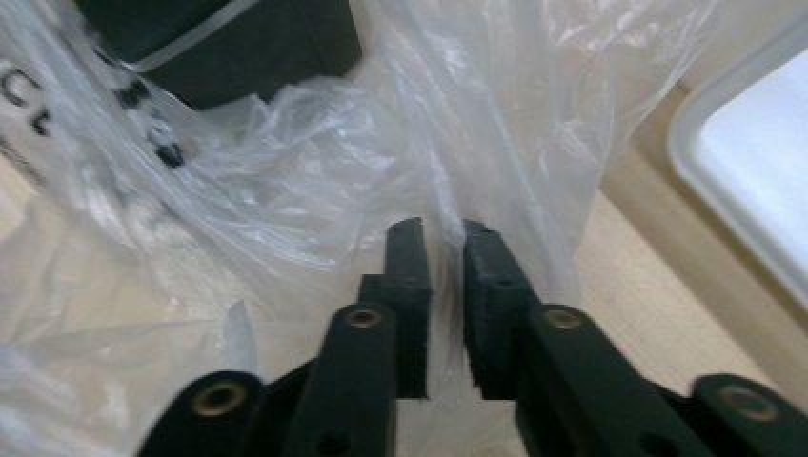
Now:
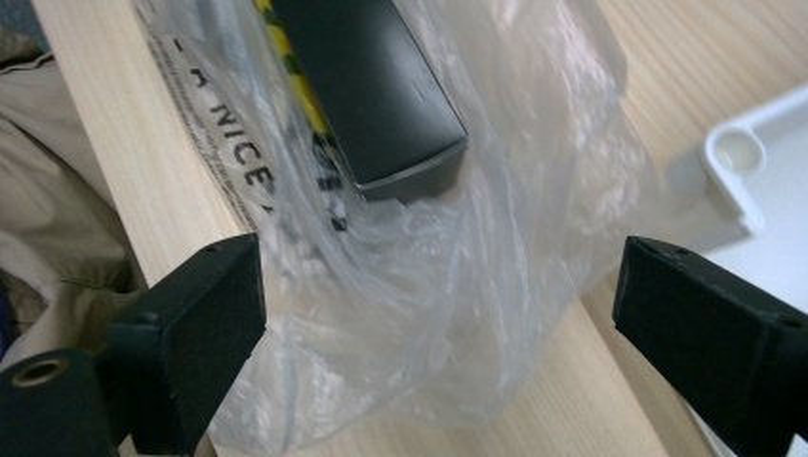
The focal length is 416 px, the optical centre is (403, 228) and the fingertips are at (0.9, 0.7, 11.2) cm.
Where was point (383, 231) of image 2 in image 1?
[246, 152]
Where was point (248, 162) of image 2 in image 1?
[29, 100]
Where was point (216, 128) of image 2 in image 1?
out of view
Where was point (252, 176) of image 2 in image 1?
[43, 120]
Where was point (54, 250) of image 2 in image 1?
out of view
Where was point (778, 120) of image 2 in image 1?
out of view
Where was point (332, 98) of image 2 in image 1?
out of view
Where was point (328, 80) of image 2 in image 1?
out of view
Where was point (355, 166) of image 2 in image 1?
[113, 34]
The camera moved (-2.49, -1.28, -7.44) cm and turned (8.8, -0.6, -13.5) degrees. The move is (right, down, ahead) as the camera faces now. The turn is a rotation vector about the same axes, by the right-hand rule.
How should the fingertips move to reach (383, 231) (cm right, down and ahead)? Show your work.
In image 1: (246, 152)
Lens distortion: small
With the camera's turn undone = (246, 152) rotated by (-8.8, 0.6, 13.5) degrees = (268, 183)
Disparity in x = 268 - 383 = -115 px
Pixels from centre = 268 - 403 = -135 px
Depth = (focal length · move right - pixels from centre · move ahead) / disparity = (416 · (-2.49) - (-135) · (-7.44)) / (-115) = (-1035.84 - 1004.4) / (-115) = -2040.24 / (-115) = 17.7 cm
Right of the camera = (x - centre x) · depth / focal length = (383 - 403) · 17.7 / 416 = -0.9 cm
Down from the camera = (y - centre y) · depth / focal length = (231 - 228) · 17.7 / 416 = 0.1 cm
Offset = (right, down, depth) - fingertips = (-0.9, 0.1, 17.7) - (0.9, 0.7, 11.2) = (-1.8, -0.6, 6.5) cm
Between the fingers? no
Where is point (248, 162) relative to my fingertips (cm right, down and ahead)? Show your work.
In image 1: (29, 100)
Lens distortion: small
With the camera's turn undone = (29, 100) rotated by (-8.8, 0.6, 13.5) degrees = (85, 90)
Disparity in x = 85 - 248 = -163 px
Pixels from centre = 85 - 403 = -318 px
Depth = (focal length · move right - pixels from centre · move ahead) / disparity = (416 · (-2.49) - (-318) · (-7.44)) / (-163) = (-1035.84 - 2365.92) / (-163) = -3401.76 / (-163) = 20.9 cm
Right of the camera = (x - centre x) · depth / focal length = (248 - 403) · 20.9 / 416 = -7.8 cm
Down from the camera = (y - centre y) · depth / focal length = (162 - 228) · 20.9 / 416 = -3.3 cm
Offset = (right, down, depth) - fingertips = (-7.8, -3.3, 20.9) - (0.9, 0.7, 11.2) = (-8.7, -4.0, 9.7) cm
Between the fingers? no
